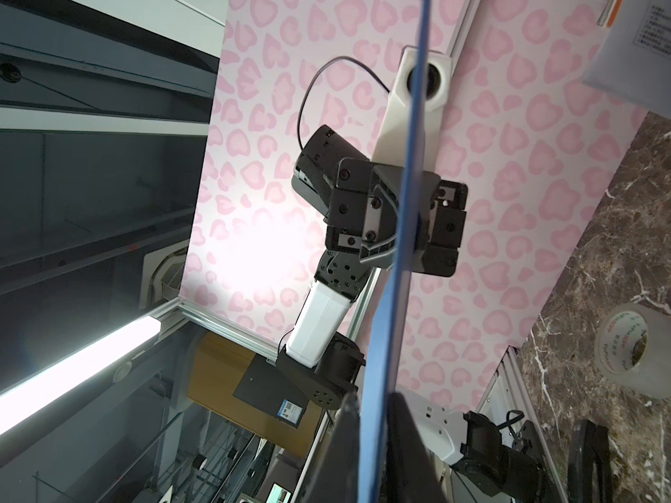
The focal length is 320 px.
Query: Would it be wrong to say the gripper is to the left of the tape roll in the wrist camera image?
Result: No.
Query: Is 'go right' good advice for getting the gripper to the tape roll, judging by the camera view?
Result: Yes.
